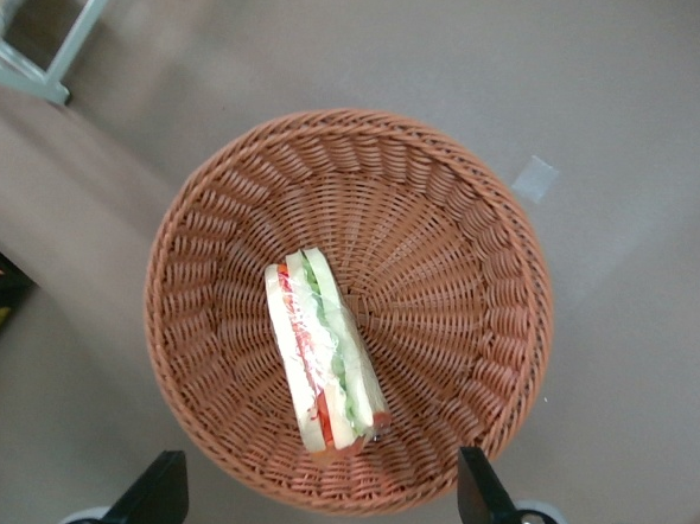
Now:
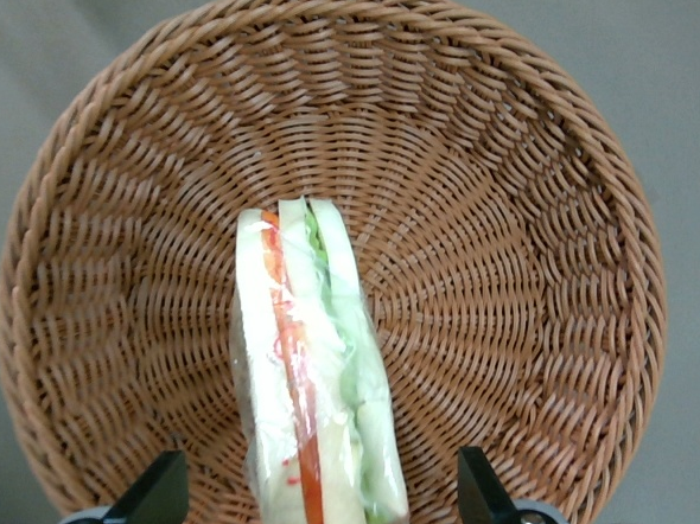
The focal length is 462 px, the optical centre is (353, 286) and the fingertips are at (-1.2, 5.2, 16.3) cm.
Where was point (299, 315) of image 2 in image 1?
[306, 329]
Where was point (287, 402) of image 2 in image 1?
[305, 378]
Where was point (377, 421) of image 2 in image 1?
[354, 380]
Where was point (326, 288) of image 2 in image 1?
[320, 309]
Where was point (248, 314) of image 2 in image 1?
[278, 333]
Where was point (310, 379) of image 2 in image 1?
[315, 365]
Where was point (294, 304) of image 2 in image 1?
[303, 322]
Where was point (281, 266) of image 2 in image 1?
[293, 301]
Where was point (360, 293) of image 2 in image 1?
[341, 306]
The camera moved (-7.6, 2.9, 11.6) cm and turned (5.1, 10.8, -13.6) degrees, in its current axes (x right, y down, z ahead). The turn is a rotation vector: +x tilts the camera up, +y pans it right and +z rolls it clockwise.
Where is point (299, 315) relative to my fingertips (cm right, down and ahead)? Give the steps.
Same point in image 1: (306, 329)
Lens distortion: small
Without the rotation = (306, 329) rotated by (-5.1, -10.8, 13.6) degrees = (200, 350)
Shift in x = 200 - 299 = -99 px
Pixels from centre = 200 - 353 = -153 px
Depth = (focal length * move right - pixels from centre * move ahead) / shift = (462 * (-7.6) - (-153) * 11.6) / (-99) = (-3511.2 - (-1774.8)) / (-99) = -1736.4 / (-99) = 17.5 cm
Right of the camera = (x - centre x) * depth / focal length = (299 - 353) * 17.5 / 462 = -2.0 cm
Down from the camera = (y - centre y) * depth / focal length = (315 - 286) * 17.5 / 462 = 1.1 cm
From the fingertips = (right, down, depth) - fingertips = (-2.0, 1.1, 17.5) - (-1.2, 5.2, 16.3) = (-0.8, -4.1, 1.2) cm
Between the fingers? no
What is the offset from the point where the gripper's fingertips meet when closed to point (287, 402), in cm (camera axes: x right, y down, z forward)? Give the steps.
Same point in image 1: (305, 378)
Lens distortion: small
Without the rotation = (305, 378) rotated by (-5.1, -10.8, 13.6) degrees = (186, 401)
Shift in x = 186 - 287 = -101 px
Pixels from centre = 186 - 353 = -167 px
Depth = (focal length * move right - pixels from centre * move ahead) / shift = (462 * (-7.6) - (-167) * 11.6) / (-101) = (-3511.2 - (-1937.2)) / (-101) = -1574 / (-101) = 15.6 cm
Right of the camera = (x - centre x) * depth / focal length = (287 - 353) * 15.6 / 462 = -2.2 cm
Down from the camera = (y - centre y) * depth / focal length = (402 - 286) * 15.6 / 462 = 3.9 cm
From the fingertips = (right, down, depth) - fingertips = (-2.2, 3.9, 15.6) - (-1.2, 5.2, 16.3) = (-1.0, -1.3, -0.7) cm
Between the fingers? maybe
